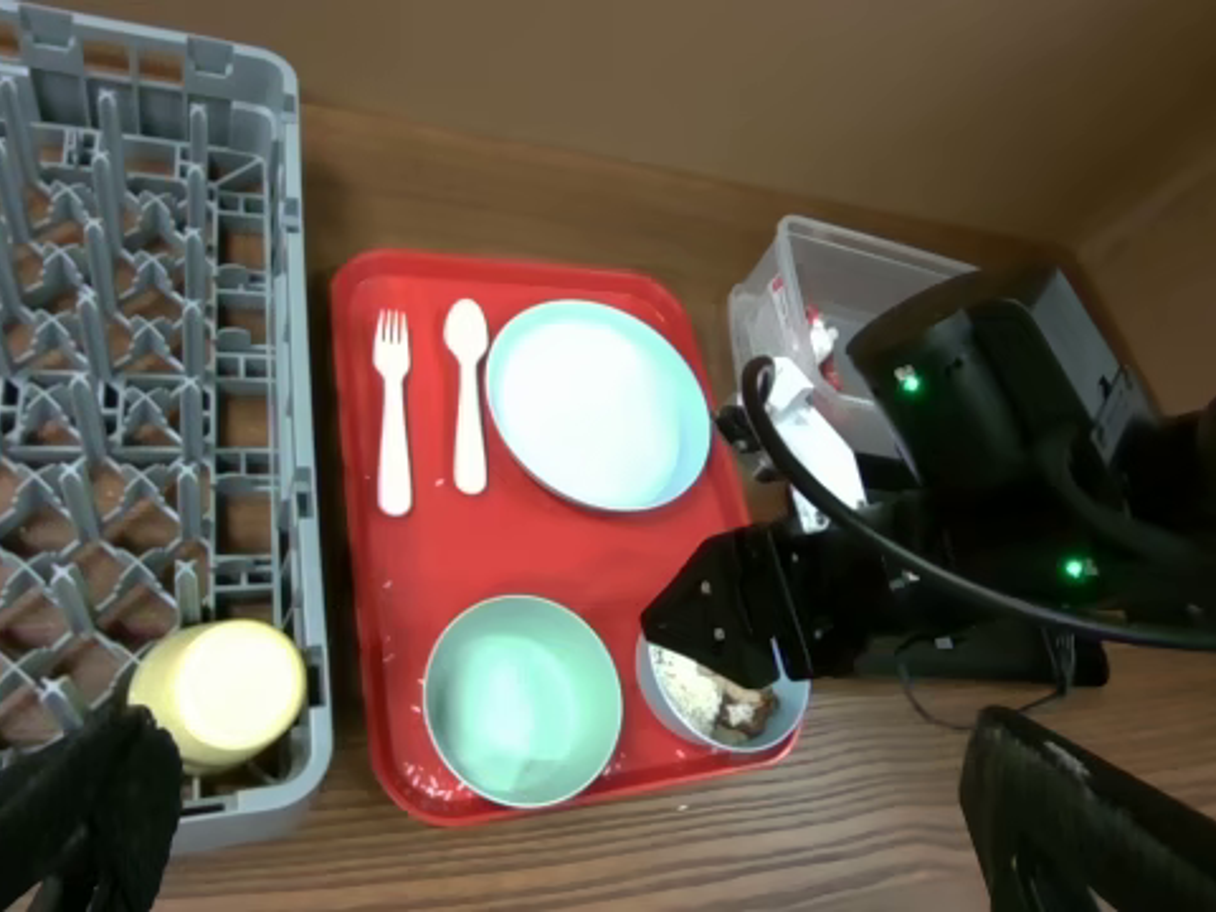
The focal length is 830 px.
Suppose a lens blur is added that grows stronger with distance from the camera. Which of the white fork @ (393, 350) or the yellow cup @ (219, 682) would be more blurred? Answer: the white fork
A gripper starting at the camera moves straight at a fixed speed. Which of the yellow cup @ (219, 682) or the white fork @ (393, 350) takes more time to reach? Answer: the white fork
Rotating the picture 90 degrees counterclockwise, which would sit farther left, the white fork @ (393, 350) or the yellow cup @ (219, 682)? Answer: the white fork
